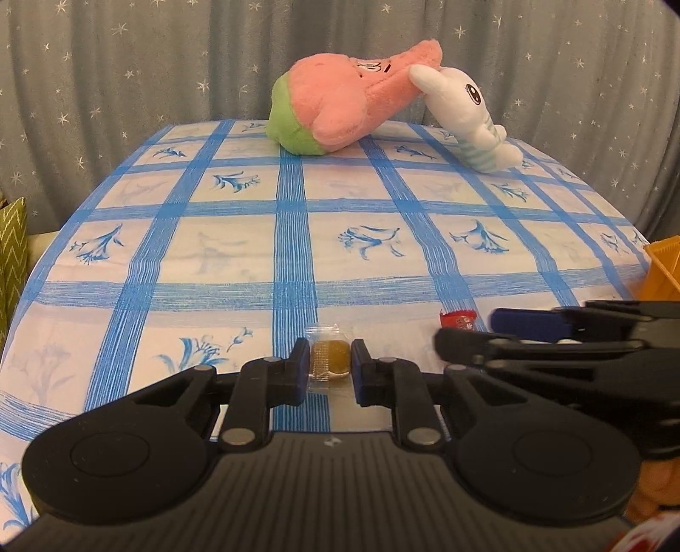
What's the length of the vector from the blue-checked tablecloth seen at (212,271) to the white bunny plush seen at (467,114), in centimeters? Roughly 32.7 cm.
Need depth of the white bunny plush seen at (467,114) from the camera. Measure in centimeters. Roughly 32.3 cm.
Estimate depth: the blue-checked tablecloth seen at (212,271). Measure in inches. Roughly 8.7 in.
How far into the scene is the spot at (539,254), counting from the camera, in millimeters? Roughly 266 mm.
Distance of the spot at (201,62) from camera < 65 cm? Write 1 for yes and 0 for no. 1
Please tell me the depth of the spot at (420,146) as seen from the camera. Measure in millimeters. Roughly 453 mm.
